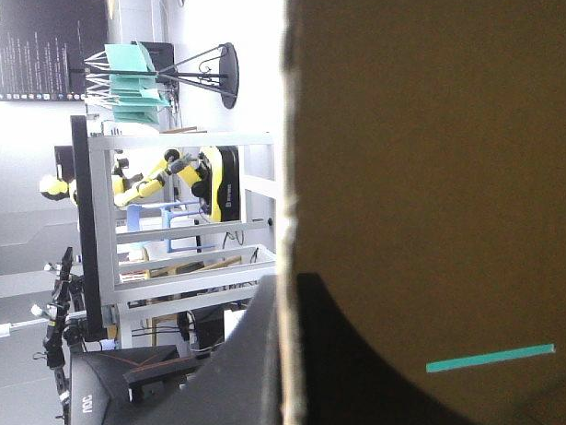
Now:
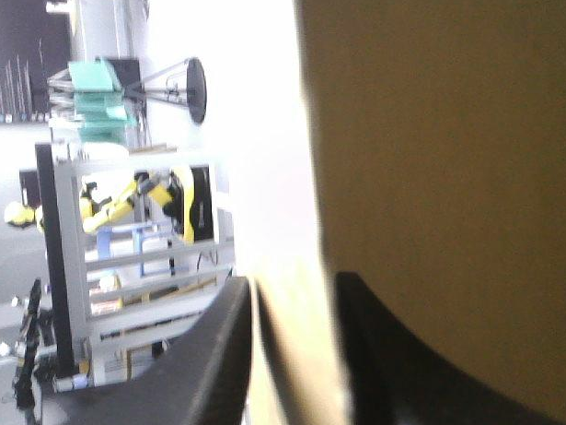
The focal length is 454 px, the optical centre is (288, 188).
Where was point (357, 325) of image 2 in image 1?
on the gripper
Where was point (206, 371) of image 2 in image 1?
on the gripper
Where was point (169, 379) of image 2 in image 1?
on the gripper
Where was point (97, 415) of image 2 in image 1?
on the gripper
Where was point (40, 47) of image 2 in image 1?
[78, 29]
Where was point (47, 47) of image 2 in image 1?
[85, 29]
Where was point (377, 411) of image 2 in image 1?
on the gripper
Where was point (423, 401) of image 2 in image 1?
on the gripper
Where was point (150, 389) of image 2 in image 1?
on the gripper
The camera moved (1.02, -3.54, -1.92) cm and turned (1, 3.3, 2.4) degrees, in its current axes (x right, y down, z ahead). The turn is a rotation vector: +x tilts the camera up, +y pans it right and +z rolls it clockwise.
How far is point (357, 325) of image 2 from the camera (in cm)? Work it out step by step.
Same point in image 1: it moves with the camera, so can't triangulate
Depth by eye: about 9.1 cm
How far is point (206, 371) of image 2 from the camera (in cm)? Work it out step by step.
Same point in image 1: it moves with the camera, so can't triangulate
Depth by eye: about 7.4 cm
